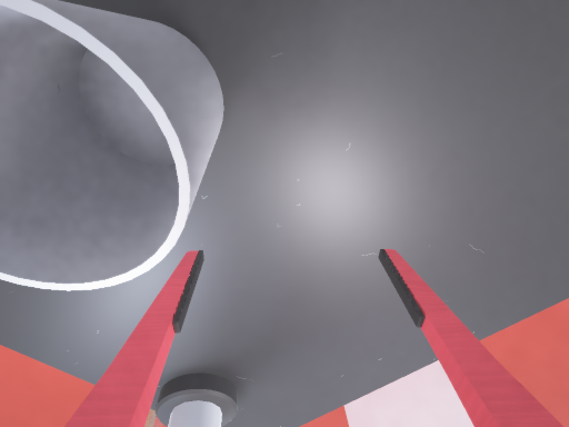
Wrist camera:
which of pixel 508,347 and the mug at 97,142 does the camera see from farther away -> pixel 508,347
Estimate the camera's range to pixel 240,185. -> 20.9 cm
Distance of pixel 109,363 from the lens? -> 29.5 cm
